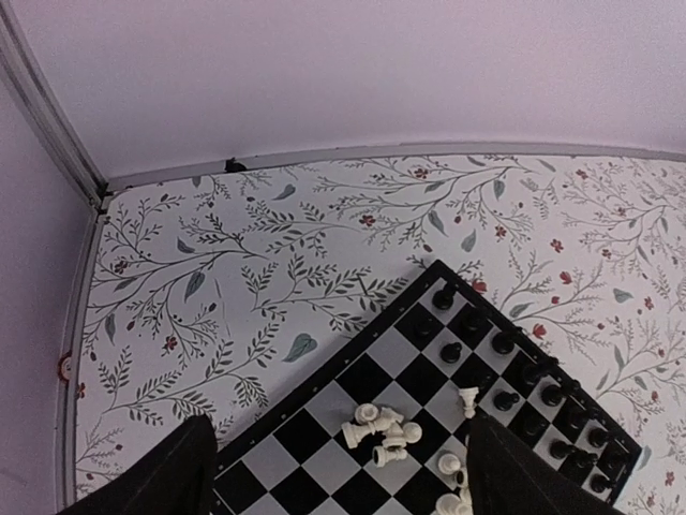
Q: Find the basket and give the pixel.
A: basket not found
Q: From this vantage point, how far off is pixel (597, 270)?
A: about 13 inches
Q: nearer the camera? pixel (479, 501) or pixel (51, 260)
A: pixel (479, 501)
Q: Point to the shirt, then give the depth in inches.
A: not in frame
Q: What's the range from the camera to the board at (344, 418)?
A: about 10 inches
